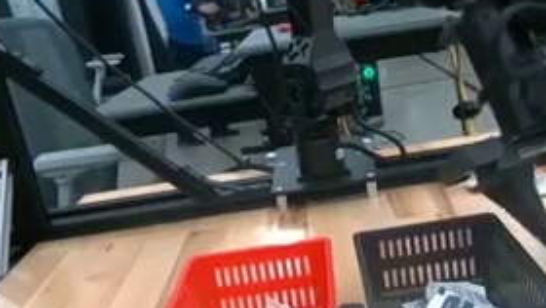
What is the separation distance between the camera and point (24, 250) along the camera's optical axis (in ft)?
2.54

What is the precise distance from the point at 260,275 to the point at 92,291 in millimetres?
212

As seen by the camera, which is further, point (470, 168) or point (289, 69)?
point (289, 69)

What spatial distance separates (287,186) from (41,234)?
1.005ft

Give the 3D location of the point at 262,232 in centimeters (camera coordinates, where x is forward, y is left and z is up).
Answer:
(68.5, 1.1, -8.6)

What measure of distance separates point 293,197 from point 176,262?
16.7 centimetres

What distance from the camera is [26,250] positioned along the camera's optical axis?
0.77m

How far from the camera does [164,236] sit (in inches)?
28.95

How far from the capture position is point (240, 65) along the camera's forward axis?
48.32 inches

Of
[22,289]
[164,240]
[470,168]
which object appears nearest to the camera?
[470,168]

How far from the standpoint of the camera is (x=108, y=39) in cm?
254.9

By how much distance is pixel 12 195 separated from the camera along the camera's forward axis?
760 mm

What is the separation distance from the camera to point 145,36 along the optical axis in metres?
2.53

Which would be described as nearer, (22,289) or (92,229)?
(22,289)

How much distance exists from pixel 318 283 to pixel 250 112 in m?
0.82

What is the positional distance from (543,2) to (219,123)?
0.85 meters

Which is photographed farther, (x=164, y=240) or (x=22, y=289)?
(x=164, y=240)

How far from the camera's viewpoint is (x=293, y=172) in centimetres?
78.7

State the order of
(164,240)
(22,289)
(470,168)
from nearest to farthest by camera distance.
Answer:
(470,168) < (22,289) < (164,240)

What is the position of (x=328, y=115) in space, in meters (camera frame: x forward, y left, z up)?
(0.744, -0.066, 0.043)

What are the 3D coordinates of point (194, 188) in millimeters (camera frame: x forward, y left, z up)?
(784, 95, -43)

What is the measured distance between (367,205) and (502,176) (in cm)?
24.2

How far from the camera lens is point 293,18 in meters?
0.72
